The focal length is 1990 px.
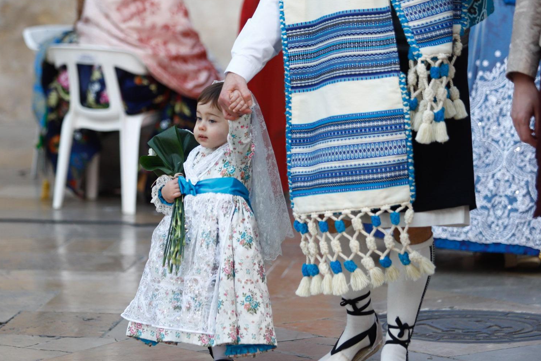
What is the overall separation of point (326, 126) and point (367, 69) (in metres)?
0.21

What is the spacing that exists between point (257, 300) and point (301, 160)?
0.49 metres

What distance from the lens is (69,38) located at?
1311cm

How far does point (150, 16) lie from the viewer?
40.7 ft

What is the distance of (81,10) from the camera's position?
13.2m

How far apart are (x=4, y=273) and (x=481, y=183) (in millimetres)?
2193

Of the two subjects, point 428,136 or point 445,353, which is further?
point 445,353

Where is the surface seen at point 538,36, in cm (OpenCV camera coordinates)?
(65, -35, 483)

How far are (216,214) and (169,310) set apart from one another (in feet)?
1.02

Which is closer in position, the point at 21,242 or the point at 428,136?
the point at 428,136

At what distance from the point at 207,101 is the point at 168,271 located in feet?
1.71

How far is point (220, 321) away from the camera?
5601 millimetres

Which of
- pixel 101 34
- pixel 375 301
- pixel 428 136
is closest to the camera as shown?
pixel 428 136

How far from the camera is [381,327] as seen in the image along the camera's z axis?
6781mm

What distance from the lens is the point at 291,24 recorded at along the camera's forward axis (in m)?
5.43

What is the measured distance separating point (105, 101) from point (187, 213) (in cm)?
655

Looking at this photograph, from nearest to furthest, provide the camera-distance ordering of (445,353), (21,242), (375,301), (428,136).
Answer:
(428,136) < (445,353) < (375,301) < (21,242)

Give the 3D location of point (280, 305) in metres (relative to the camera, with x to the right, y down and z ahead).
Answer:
(0.04, 0.50, 7.94)

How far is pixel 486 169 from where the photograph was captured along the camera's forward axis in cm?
900

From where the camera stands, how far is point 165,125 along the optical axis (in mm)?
12440

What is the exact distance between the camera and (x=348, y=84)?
5197 mm

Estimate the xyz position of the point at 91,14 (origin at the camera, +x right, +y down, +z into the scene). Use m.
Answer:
(-1.13, -1.05, 12.61)

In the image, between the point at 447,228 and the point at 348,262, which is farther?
the point at 447,228
